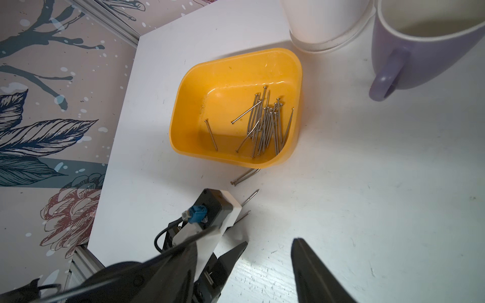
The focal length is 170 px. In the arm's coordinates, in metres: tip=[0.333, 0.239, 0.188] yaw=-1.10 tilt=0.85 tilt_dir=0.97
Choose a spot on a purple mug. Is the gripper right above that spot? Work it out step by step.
Purple mug: at (419, 53)
Spot straight below the gripper: (303, 217)
Error right in the picture ≈ 0.123 m
Error up in the picture ≈ 0.135 m
Picture right, in the arm's axes = (cos(yaw), sin(yaw)) = (cos(-1.10), sin(-1.10)) = (0.454, -0.891)
Picture up, in the arm's axes = (-sin(yaw), cos(yaw)) = (0.891, 0.454)
Move = error right × picture right + error up × picture up = 0.123 × (0.454, -0.891) + 0.135 × (0.891, 0.454) = (0.176, -0.048) m
Goal = tip + move = (0.333, 0.239) + (0.176, -0.048) = (0.509, 0.191) m
Length of the move = √(0.176² + (-0.048)²) = 0.182 m
Lined up (within 0.02 m)? 0.182 ≥ 0.02, so no
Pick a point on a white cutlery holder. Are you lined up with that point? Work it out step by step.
White cutlery holder: at (325, 23)
Spot straight below the gripper: (303, 217)
Error right in the picture ≈ 0.058 m
Error up in the picture ≈ 0.232 m
Picture right, in the arm's axes = (cos(yaw), sin(yaw)) = (cos(-1.10), sin(-1.10)) = (0.454, -0.891)
Picture up, in the arm's axes = (-sin(yaw), cos(yaw)) = (0.891, 0.454)
Move = error right × picture right + error up × picture up = 0.058 × (0.454, -0.891) + 0.232 × (0.891, 0.454) = (0.233, 0.054) m
Goal = tip + move = (0.333, 0.239) + (0.233, 0.054) = (0.566, 0.293) m
Length of the move = √(0.233² + 0.054²) = 0.239 m
Lined up (within 0.02 m)? 0.239 ≥ 0.02, so no
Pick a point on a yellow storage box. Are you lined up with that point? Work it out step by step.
Yellow storage box: at (222, 92)
Spot straight below the gripper: (303, 217)
Error right in the picture ≈ -0.145 m
Error up in the picture ≈ 0.229 m
Picture right, in the arm's axes = (cos(yaw), sin(yaw)) = (cos(-1.10), sin(-1.10)) = (0.454, -0.891)
Picture up, in the arm's axes = (-sin(yaw), cos(yaw)) = (0.891, 0.454)
Move = error right × picture right + error up × picture up = -0.145 × (0.454, -0.891) + 0.229 × (0.891, 0.454) = (0.138, 0.233) m
Goal = tip + move = (0.333, 0.239) + (0.138, 0.233) = (0.471, 0.472) m
Length of the move = √(0.138² + 0.233²) = 0.271 m
Lined up (within 0.02 m)? 0.271 ≥ 0.02, so no
